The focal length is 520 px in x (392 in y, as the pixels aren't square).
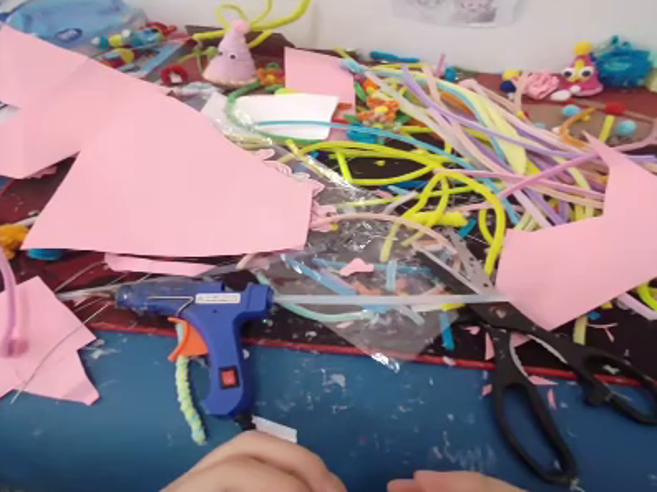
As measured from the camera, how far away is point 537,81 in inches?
22.39

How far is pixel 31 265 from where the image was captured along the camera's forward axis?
1.298 feet

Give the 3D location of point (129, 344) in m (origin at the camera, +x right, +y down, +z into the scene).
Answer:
(-0.131, 0.084, 0.349)

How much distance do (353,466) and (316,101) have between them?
0.405m

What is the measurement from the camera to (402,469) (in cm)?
30.7

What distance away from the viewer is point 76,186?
16.76 inches

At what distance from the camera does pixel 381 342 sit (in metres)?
0.350

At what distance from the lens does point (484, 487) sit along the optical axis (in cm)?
20.0

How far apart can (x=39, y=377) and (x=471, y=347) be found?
0.275 meters

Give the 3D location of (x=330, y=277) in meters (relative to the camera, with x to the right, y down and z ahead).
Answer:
(0.001, 0.029, 0.384)

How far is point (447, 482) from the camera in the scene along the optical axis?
0.658 ft

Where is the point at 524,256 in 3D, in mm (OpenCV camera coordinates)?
(141, 9, 389)

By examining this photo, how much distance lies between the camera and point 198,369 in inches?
13.29

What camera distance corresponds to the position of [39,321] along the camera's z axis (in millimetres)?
351
